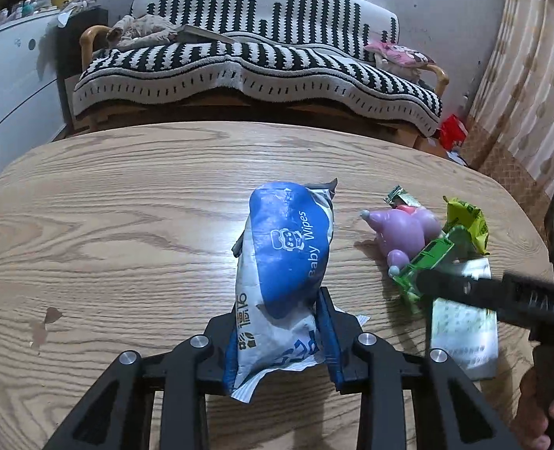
How far from the camera would you say the black-and-white striped cover @ (256, 64) is? Answer: 0.691 m
Quick check: how far is the purple toy @ (405, 228) from the black-and-white striped cover @ (256, 64)? Answer: 0.778 m
Please report the distance between the lens and the wooden worktop @ (123, 217). Answer: 0.180 m
Seen from the camera, which is farther off, point (281, 269) or the green carton @ (430, 256)? Answer: the green carton @ (430, 256)
I want to know how far the purple toy @ (405, 228) is from the camera. Answer: 0.174 m
Pick the farther one: the yellow-green snack bag @ (469, 223) or the baby wipes pack @ (285, 264). Answer: the yellow-green snack bag
How much distance lies between the wooden worktop @ (123, 217) and the yellow-green snack bag @ (469, 223), point to point? Answer: 0.344 m
